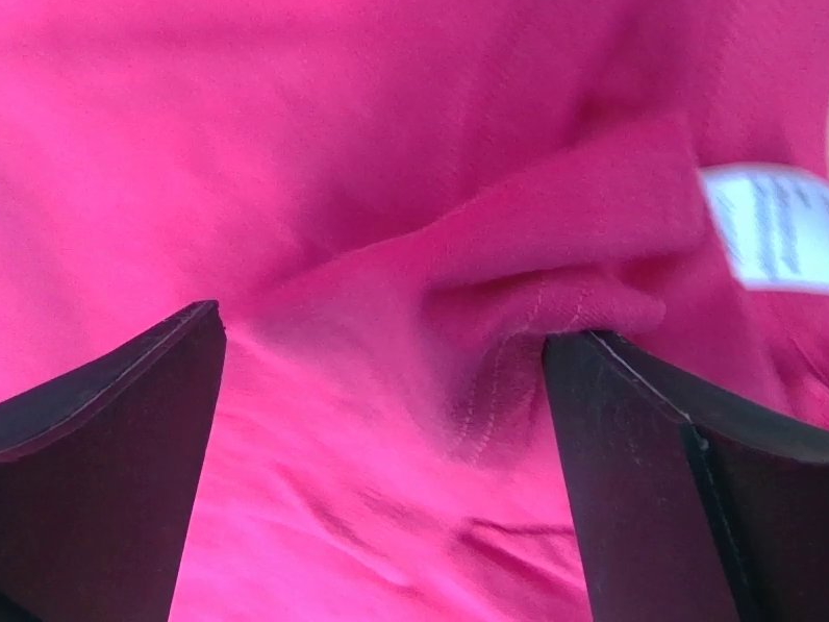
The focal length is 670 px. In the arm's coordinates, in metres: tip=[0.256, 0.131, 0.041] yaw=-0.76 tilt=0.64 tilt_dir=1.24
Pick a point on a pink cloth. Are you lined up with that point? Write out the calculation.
Pink cloth: at (336, 99)
Where the gripper would land if lowered straight down: (385, 313)
Offset right in the picture ≈ -0.018 m
Offset up in the picture ≈ 0.046 m
Picture right, in the arm's axes = (cos(yaw), sin(yaw)) = (cos(-0.76), sin(-0.76)) = (0.725, -0.689)
Picture up, in the arm's axes = (-sin(yaw), cos(yaw)) = (0.689, 0.725)
Move = offset right × picture right + offset up × picture up = -0.018 × (0.725, -0.689) + 0.046 × (0.689, 0.725) = (0.019, 0.046) m
Target = tip + move = (0.256, 0.131) + (0.019, 0.046) = (0.275, 0.177) m
Length of the move = √(0.019² + 0.046²) = 0.050 m
Lined up (within 0.02 m)? 0.050 ≥ 0.02, so no
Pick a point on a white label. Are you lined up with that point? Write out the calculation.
White label: at (795, 227)
Where the gripper would land if lowered straight down: (385, 313)
Offset right in the picture ≈ 0.082 m
Offset up in the picture ≈ 0.024 m
Picture right, in the arm's axes = (cos(yaw), sin(yaw)) = (cos(-0.76), sin(-0.76)) = (0.725, -0.689)
Picture up, in the arm's axes = (-sin(yaw), cos(yaw)) = (0.689, 0.725)
Move = offset right × picture right + offset up × picture up = 0.082 × (0.725, -0.689) + 0.024 × (0.689, 0.725) = (0.076, -0.039) m
Target = tip + move = (0.256, 0.131) + (0.076, -0.039) = (0.332, 0.092) m
Length of the move = √(0.076² + (-0.039)²) = 0.085 m
Lined up (within 0.02 m)? 0.085 ≥ 0.02, so no
